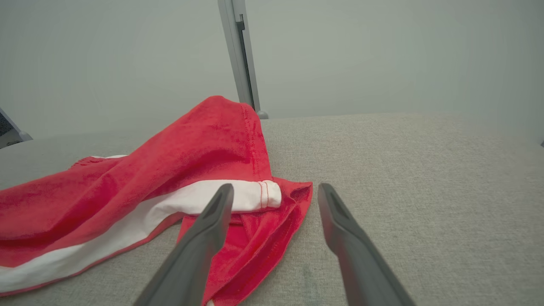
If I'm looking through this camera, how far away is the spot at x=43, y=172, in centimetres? 30.1 centimetres.
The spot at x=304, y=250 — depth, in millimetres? 169 millimetres.
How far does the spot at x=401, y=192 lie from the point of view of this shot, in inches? 8.2 inches.
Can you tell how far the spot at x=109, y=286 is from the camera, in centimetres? 15.9 centimetres.
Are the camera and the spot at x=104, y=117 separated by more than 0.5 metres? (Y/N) Y.
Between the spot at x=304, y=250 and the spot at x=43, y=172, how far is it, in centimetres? 39.6 centimetres.
